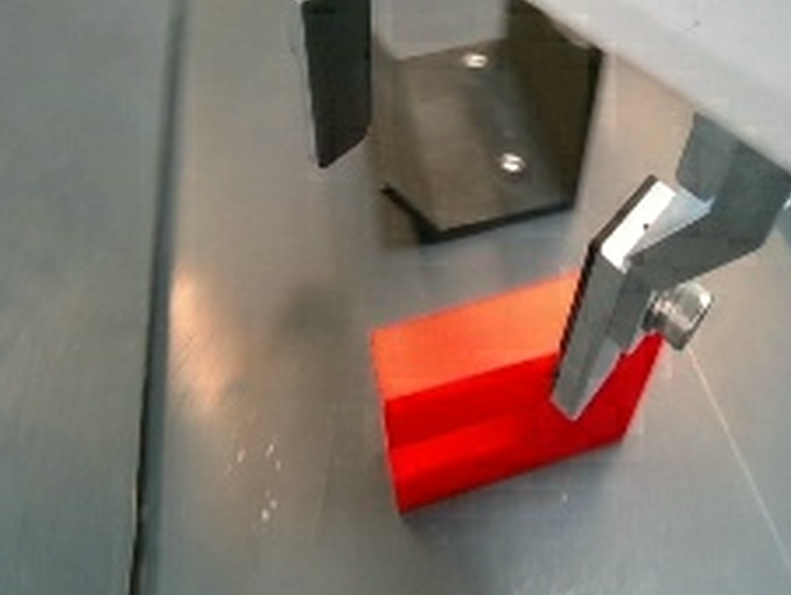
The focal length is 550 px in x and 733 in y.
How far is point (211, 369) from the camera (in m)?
0.262
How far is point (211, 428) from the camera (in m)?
0.248
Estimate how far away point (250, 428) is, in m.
0.247
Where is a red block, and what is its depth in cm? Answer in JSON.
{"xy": [463, 393], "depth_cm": 18.1}
